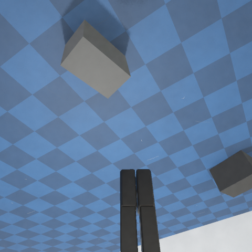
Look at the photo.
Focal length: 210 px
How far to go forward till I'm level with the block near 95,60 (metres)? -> 0.091 metres ahead.
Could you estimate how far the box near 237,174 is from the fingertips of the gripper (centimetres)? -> Approximately 28.4 centimetres.
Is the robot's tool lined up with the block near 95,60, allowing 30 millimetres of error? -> Nope.
